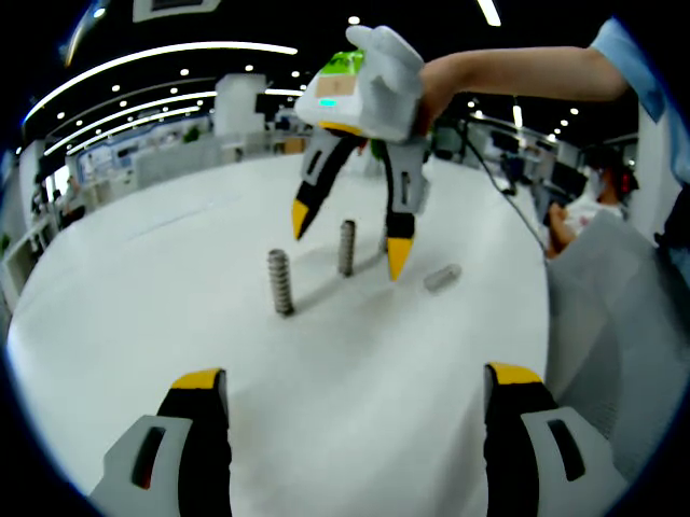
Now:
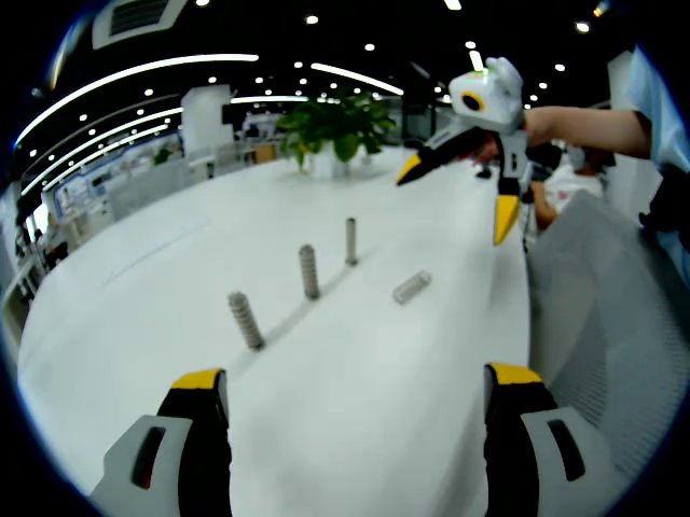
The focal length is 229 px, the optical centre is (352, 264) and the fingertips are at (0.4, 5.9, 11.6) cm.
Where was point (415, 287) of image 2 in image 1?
[444, 279]
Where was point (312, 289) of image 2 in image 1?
[346, 266]
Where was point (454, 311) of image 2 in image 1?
[480, 307]
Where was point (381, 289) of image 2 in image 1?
[412, 276]
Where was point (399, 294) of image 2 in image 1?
[428, 284]
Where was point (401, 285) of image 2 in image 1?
[431, 276]
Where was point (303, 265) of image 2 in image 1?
[342, 239]
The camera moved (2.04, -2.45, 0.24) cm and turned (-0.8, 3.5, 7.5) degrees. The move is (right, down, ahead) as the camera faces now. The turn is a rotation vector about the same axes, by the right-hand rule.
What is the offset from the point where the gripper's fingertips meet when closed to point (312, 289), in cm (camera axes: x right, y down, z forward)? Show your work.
Same point in image 1: (346, 266)
Lens distortion: small
With the camera's turn undone = (346, 266) rotated by (0.8, -3.5, -7.5) degrees = (332, 264)
Disparity in y = 264 - 289 = -25 px
Pixels from centre = 264 - 264 = 0 px
Depth = (focal length * move down - pixels from centre * move ahead) / disparity = (229 * (-2.45) - 0 * 0.24) / (-25) = (-561.05 - 0) / (-25) = -561.05 / (-25) = 22.4 cm
Right of the camera = (x - centre x) * depth / focal length = (312 - 352) * 22.4 / 229 = -3.9 cm
Down from the camera = (y - centre y) * depth / focal length = (289 - 264) * 22.4 / 229 = 2.4 cm
From the fingertips = (right, down, depth) - fingertips = (-3.9, 2.4, 22.4) - (0.4, 5.9, 11.6) = (-4.3, -3.5, 10.8) cm
If I closed now, would that point be between the fingertips? no
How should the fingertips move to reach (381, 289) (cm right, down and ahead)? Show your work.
Same point in image 1: (412, 276)
Lens distortion: small
With the camera's turn undone = (412, 276) rotated by (0.8, -3.5, -7.5) degrees = (398, 266)
Disparity in y = 266 - 289 = -23 px
Pixels from centre = 266 - 264 = 2 px
Depth = (focal length * move down - pixels from centre * move ahead) / disparity = (229 * (-2.45) - 2 * 0.24) / (-23) = (-561.05 - 0.48) / (-23) = -561.53 / (-23) = 24.4 cm
Right of the camera = (x - centre x) * depth / focal length = (381 - 352) * 24.4 / 229 = 3.1 cm
Down from the camera = (y - centre y) * depth / focal length = (289 - 264) * 24.4 / 229 = 2.7 cm
From the fingertips = (right, down, depth) - fingertips = (3.1, 2.7, 24.4) - (0.4, 5.9, 11.6) = (2.7, -3.2, 12.8) cm
If I closed now, would that point be between the fingertips? no
